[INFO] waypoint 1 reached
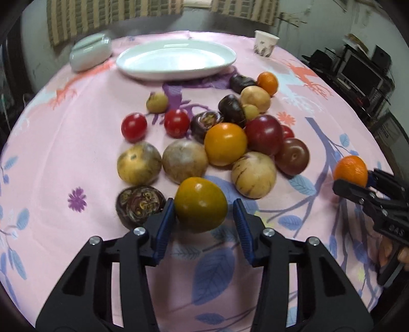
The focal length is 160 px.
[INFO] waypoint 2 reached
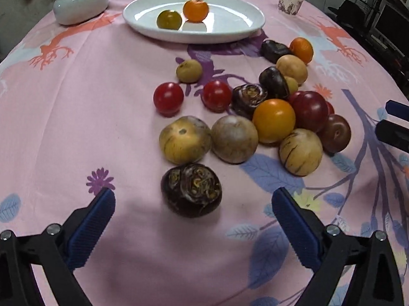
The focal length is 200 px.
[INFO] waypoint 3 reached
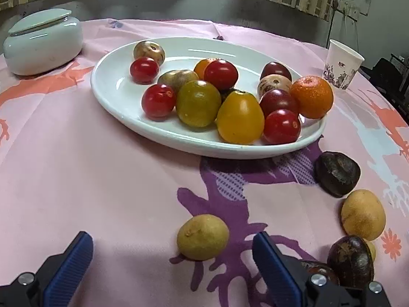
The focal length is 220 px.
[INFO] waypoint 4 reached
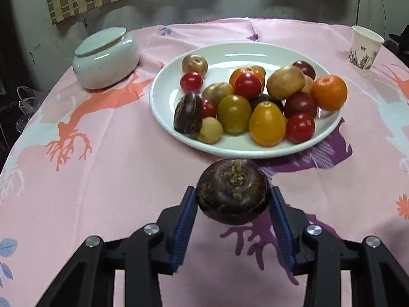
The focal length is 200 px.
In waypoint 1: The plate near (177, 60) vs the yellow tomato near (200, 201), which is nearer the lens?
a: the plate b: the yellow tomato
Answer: b
